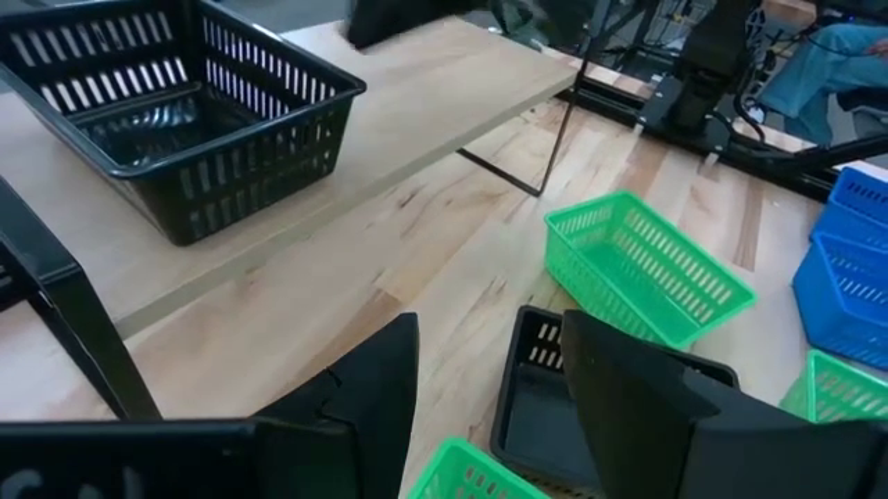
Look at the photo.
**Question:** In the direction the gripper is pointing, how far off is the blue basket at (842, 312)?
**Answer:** 23.7 cm.

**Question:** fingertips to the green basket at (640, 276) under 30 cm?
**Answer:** Nope.

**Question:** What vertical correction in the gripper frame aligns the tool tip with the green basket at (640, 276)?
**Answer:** 11.6 cm down.

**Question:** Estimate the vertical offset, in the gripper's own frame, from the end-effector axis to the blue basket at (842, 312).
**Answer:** 11.8 cm down.

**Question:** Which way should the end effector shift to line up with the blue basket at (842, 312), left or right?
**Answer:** Right.

